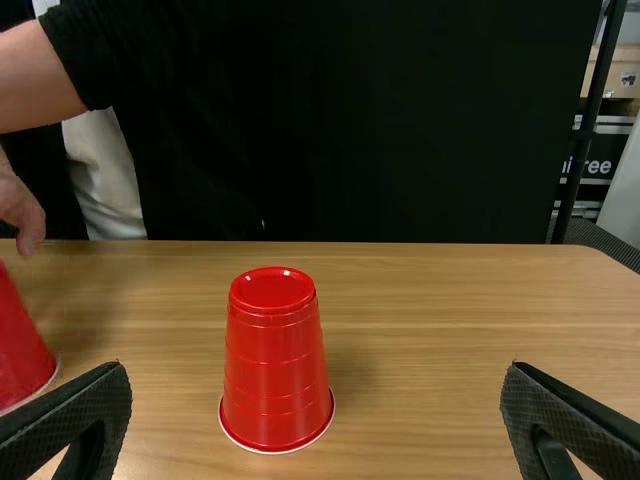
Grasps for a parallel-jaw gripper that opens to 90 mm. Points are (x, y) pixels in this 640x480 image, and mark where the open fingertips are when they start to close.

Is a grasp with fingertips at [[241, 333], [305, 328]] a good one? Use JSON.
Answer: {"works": false, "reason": "too_narrow"}

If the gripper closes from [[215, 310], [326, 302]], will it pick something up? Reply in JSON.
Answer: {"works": true}

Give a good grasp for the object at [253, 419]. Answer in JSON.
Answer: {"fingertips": [[211, 334], [334, 327]]}

